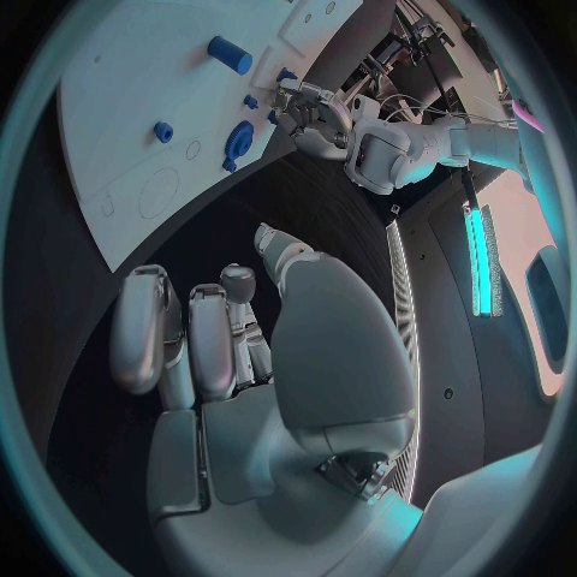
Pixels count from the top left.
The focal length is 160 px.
1. What is the depth separation between the spot at pixel (226, 134) and the spot at pixel (295, 159), the farther of the two? Answer in inches. A rough figure will do. Reply in plain English.
By about 48 inches.
2. In this image, which is closer: the spot at pixel (188, 222) or the blue disc at (239, 141)? Reply in plain English.
The blue disc at (239, 141) is nearer.
3. Distance of the spot at pixel (220, 117) from the lens? Answer in inches. A rough figure will do. Reply in plain English.
Roughly 6 inches.
4. How far away does the spot at pixel (349, 190) sit from the point where this was shot? Answer in inches. A rough figure will do. Reply in plain English.
Roughly 77 inches from the viewpoint.
